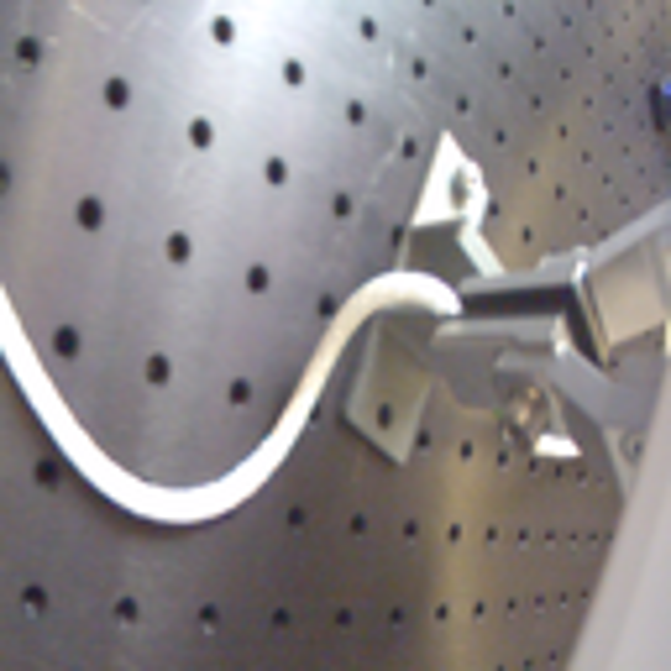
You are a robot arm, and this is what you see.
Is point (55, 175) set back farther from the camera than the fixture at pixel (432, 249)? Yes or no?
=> No.
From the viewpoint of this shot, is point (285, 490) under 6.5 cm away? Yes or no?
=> No.
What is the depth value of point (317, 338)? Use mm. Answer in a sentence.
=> From the lens, point (317, 338) is about 168 mm away.
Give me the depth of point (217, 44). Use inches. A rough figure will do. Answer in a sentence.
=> From where the picture was taken, point (217, 44) is about 6 in away.
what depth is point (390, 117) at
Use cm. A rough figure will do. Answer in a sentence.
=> Point (390, 117) sits 18 cm from the camera.
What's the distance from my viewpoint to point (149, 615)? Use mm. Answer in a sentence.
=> Relative to the camera, point (149, 615) sits at a depth of 136 mm.
